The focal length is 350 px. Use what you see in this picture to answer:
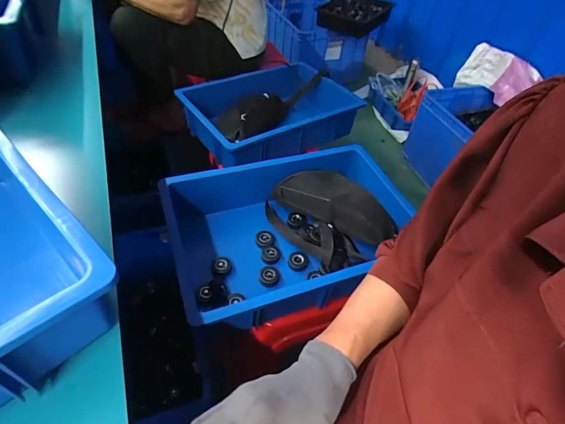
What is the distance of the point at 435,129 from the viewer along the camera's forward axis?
58.68 inches

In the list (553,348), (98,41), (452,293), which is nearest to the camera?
(553,348)

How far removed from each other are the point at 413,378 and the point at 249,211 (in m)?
0.57

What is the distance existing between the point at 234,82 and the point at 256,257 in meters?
0.51

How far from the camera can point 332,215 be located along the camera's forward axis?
67.8 centimetres

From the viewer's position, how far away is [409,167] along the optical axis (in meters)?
1.56

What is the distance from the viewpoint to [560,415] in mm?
174

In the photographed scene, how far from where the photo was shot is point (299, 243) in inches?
27.33

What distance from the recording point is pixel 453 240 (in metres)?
0.29

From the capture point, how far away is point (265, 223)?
0.83 meters

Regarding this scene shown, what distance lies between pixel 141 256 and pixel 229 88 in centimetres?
53.7

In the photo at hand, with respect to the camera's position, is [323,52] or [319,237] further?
[323,52]

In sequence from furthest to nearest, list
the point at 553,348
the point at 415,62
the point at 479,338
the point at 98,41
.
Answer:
the point at 415,62
the point at 98,41
the point at 479,338
the point at 553,348

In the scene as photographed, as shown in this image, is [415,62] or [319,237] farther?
[415,62]

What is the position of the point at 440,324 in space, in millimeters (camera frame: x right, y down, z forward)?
(112, 80, 250)

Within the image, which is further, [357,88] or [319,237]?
[357,88]

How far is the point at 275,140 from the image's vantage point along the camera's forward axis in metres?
0.86

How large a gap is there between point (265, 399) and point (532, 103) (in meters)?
0.30

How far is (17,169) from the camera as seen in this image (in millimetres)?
348

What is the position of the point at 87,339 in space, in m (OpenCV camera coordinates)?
(-0.175, 0.115, 0.318)

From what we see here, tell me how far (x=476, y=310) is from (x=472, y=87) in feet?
5.38

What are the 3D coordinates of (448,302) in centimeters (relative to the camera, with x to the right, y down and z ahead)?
(11.8, 6.4, 25.1)

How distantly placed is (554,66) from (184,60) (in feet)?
5.14
